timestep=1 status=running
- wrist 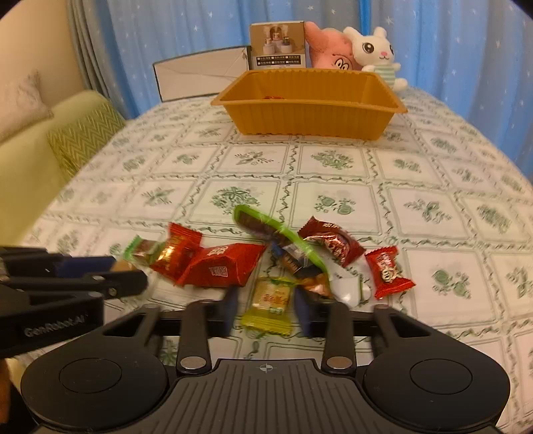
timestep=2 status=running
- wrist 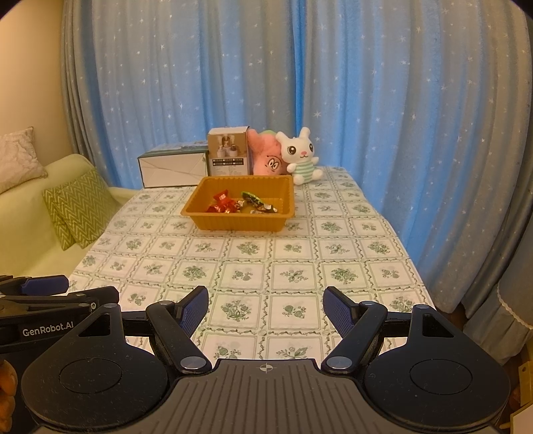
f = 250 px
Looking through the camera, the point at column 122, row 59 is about 39.2 inches away.
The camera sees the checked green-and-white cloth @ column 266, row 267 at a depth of 20.0 inches.
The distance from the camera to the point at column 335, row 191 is 31.0 inches.
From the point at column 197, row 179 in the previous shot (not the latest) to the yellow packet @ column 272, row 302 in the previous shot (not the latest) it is 7.6 inches.
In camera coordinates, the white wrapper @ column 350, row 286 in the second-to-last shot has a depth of 6.0 inches.
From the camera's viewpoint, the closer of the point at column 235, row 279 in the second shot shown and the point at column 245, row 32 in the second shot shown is the point at column 235, row 279 in the second shot shown.
